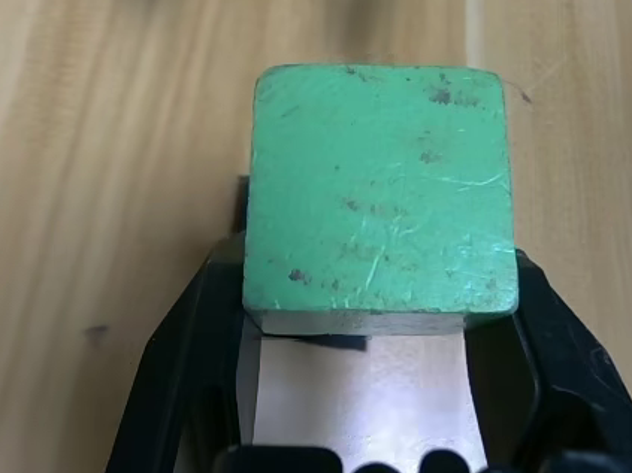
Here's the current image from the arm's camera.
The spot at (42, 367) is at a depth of 17.0 centimeters.
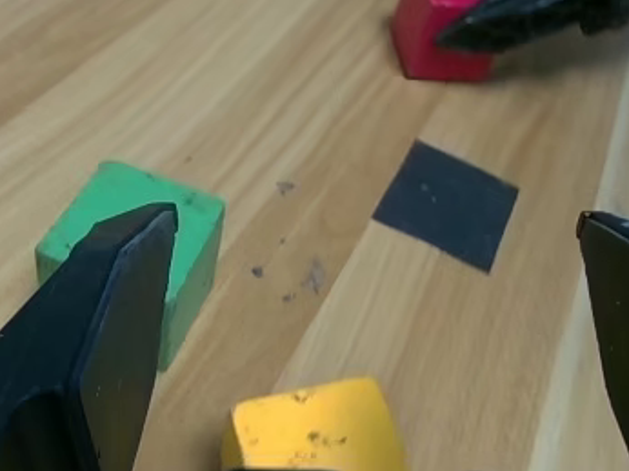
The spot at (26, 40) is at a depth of 29.9 centimeters.
